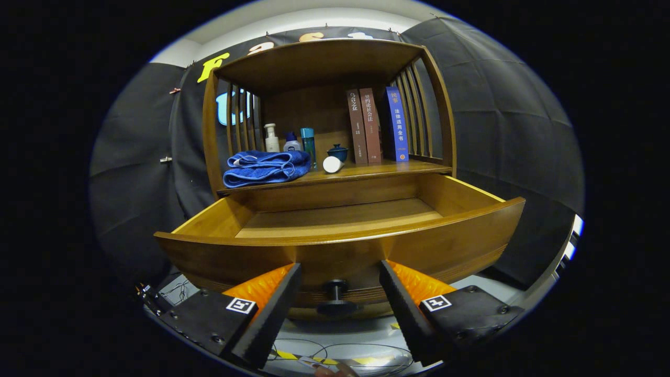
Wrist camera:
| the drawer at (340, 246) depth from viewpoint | 5 in |
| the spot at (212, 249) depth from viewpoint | 5 in |
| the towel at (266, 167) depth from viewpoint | 13 in |
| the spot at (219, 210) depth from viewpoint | 12 in |
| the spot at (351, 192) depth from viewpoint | 17 in |
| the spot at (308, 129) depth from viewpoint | 19 in |
